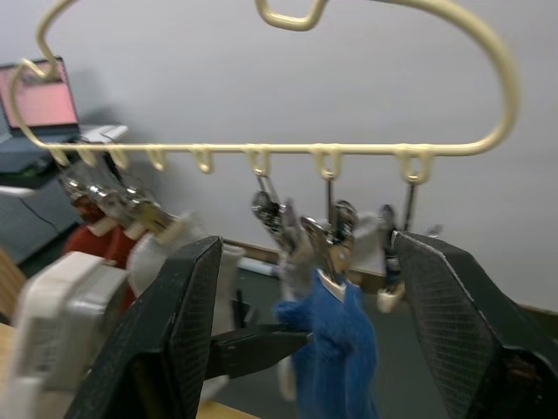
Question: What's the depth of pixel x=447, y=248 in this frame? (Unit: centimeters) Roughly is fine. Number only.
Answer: 8

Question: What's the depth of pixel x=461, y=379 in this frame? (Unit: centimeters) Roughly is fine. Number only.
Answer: 7

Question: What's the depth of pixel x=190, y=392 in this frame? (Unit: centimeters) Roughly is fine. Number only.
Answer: 7

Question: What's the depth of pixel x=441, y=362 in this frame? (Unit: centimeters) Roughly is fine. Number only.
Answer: 8

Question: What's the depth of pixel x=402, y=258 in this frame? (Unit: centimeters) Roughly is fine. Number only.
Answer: 10

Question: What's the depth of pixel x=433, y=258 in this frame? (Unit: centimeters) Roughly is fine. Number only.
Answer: 8

